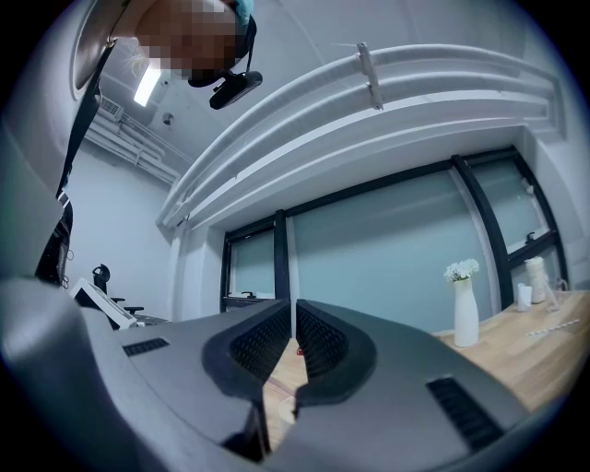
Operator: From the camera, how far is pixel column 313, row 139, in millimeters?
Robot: 893
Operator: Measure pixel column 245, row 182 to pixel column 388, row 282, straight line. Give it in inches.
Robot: 56.5
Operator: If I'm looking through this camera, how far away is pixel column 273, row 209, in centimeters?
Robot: 133.3
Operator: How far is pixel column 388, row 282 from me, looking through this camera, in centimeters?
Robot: 79.2
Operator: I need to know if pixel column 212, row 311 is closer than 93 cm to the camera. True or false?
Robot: False.
